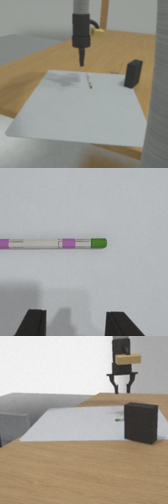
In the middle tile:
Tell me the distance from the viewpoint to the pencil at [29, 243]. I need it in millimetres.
~163 mm.
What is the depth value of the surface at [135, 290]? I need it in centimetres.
~18.5 cm.
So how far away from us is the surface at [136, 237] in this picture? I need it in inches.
~7.1 in.
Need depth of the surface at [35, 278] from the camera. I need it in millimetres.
~174 mm.
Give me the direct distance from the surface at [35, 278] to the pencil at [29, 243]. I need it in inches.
~1.3 in.
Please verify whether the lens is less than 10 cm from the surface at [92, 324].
No.
